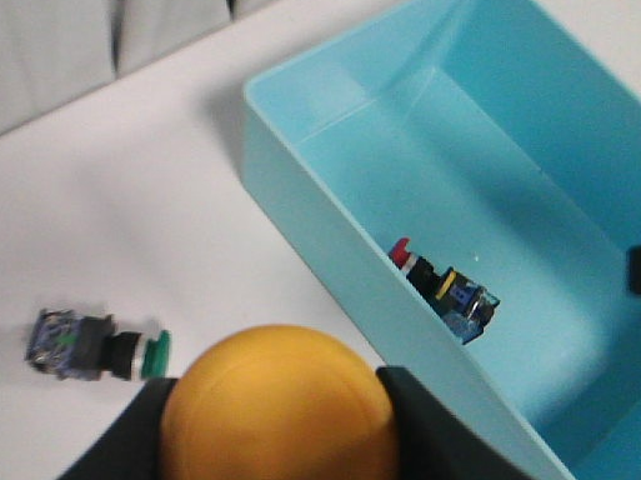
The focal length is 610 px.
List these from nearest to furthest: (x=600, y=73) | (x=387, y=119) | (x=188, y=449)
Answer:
(x=188, y=449), (x=600, y=73), (x=387, y=119)

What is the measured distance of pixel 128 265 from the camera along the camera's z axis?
41.0cm

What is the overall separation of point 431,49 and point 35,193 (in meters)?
0.328

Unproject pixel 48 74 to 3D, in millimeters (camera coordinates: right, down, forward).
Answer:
(-179, -109, 396)

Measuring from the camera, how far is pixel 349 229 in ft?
1.142

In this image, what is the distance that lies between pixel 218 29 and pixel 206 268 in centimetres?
21.0

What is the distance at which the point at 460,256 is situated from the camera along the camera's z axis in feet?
1.536

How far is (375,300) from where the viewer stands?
37.6cm

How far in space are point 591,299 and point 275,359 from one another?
1.450ft

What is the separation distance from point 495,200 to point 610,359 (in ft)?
0.470

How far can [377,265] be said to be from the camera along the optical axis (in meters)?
0.345

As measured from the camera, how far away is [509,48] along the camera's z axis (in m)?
0.489

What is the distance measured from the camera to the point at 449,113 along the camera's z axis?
521 mm

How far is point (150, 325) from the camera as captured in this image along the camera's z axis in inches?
15.65

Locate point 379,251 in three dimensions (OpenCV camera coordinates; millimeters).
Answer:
(32, 7, 338)

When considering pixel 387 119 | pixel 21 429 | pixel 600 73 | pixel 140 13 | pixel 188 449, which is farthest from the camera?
pixel 387 119

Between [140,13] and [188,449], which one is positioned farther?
[140,13]

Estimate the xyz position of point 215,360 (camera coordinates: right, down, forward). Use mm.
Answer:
(-17, 19, 96)

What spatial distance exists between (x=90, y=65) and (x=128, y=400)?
0.230 m

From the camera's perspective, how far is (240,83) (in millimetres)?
490

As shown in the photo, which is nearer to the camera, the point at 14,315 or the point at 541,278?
the point at 14,315

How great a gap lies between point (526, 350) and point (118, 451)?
408 mm

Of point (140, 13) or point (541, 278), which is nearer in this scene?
point (140, 13)
